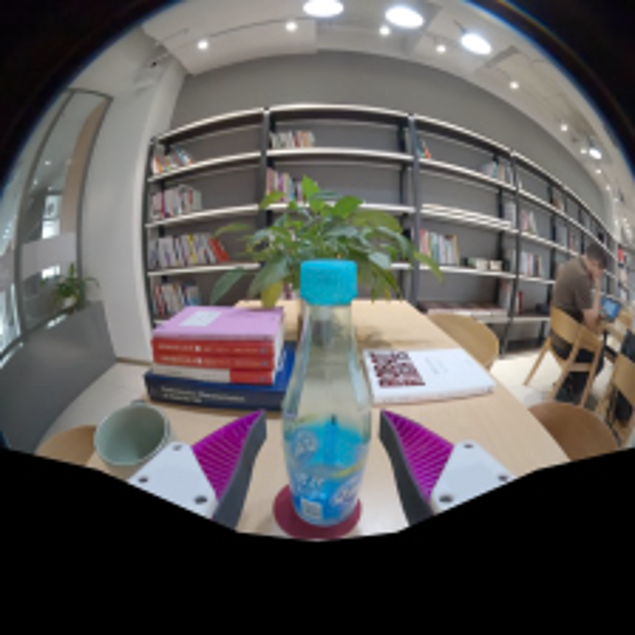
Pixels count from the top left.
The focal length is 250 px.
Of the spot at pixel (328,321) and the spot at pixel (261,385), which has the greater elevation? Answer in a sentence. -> It's the spot at pixel (328,321).
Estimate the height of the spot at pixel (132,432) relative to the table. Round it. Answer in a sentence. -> Its height is 6 cm.
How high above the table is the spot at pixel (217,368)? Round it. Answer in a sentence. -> It's 7 cm up.
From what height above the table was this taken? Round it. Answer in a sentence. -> The camera is at 24 cm.
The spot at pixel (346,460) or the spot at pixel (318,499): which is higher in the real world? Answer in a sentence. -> It's the spot at pixel (346,460).
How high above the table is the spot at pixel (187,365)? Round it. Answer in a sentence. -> It's 7 cm up.
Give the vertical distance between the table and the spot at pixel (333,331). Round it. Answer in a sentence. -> Its height is 20 cm.
